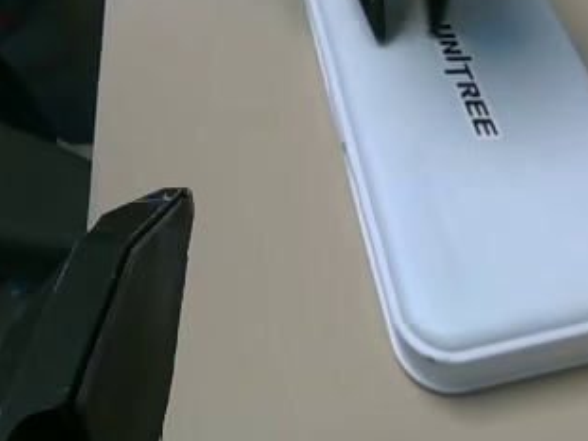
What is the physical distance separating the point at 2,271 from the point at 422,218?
34.2 centimetres

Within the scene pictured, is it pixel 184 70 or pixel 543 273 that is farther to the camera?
pixel 184 70

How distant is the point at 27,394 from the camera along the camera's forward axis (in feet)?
0.27

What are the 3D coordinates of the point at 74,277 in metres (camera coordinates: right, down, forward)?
(-0.028, 0.007, 0.098)

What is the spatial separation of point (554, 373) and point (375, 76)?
0.12 metres

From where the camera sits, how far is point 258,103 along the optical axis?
0.909 feet

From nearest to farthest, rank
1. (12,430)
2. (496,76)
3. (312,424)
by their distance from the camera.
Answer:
(12,430), (312,424), (496,76)

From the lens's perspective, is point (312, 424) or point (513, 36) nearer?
point (312, 424)

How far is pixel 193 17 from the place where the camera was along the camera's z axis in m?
0.31

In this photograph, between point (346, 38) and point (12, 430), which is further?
point (346, 38)

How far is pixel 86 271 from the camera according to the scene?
99mm

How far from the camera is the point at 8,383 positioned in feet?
0.28

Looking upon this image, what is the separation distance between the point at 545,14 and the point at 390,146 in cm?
8.6

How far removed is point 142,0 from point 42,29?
1.18m

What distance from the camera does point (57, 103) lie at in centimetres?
128.4

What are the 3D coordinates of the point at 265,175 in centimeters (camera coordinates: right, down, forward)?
(-1.0, -1.6, 25.8)

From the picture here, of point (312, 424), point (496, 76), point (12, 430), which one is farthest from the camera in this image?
point (496, 76)

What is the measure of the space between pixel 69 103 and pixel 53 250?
85.5 cm

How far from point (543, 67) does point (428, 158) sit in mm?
58

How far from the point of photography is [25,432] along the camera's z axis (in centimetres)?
8.0

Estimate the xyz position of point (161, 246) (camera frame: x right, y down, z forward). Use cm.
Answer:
(-1.9, 0.4, 11.0)

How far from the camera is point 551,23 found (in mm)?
270

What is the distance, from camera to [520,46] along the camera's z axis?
26.5 cm
